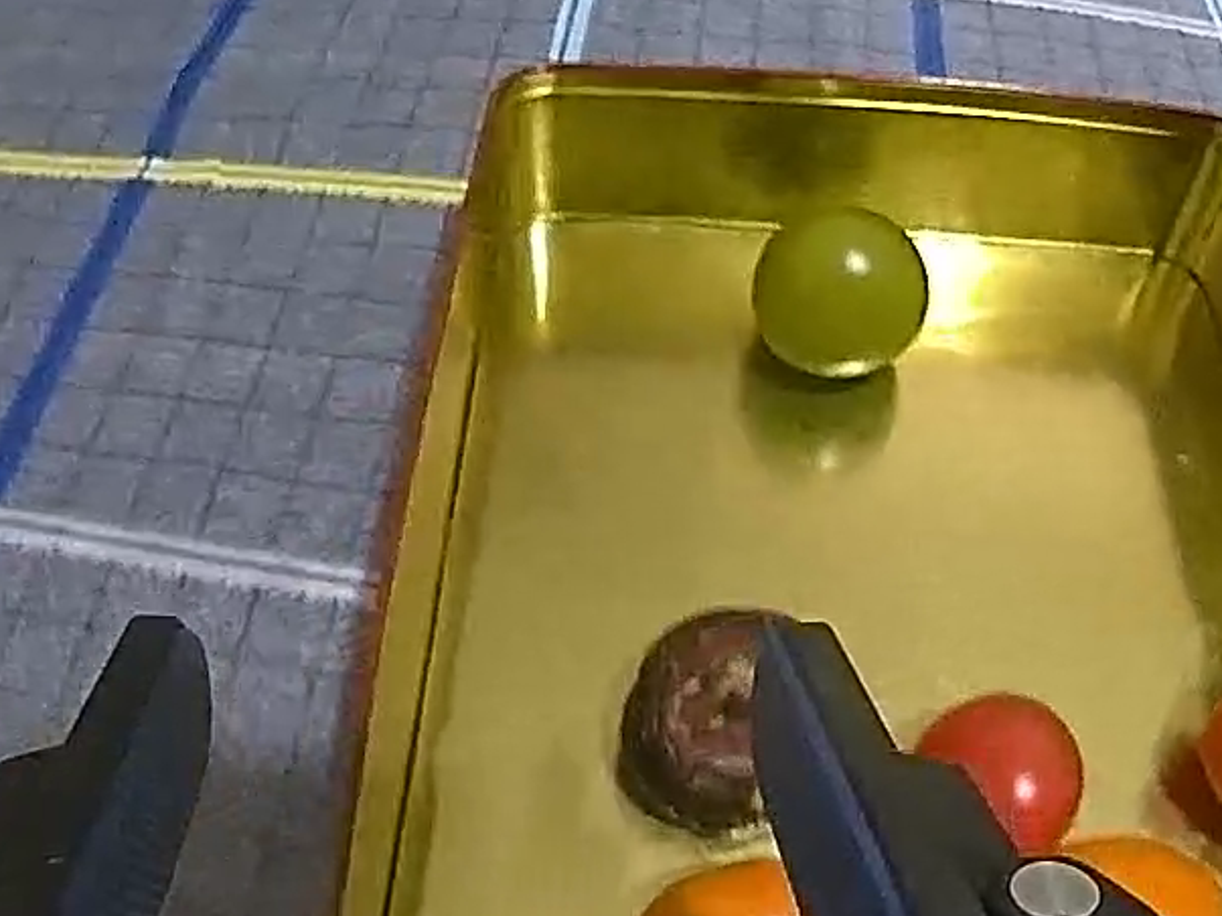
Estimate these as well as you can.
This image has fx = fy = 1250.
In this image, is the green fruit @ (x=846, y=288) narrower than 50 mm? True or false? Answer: true
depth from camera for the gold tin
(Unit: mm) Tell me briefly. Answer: Approximately 237 mm.
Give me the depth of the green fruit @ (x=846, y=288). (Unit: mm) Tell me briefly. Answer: It's roughly 239 mm from the lens.
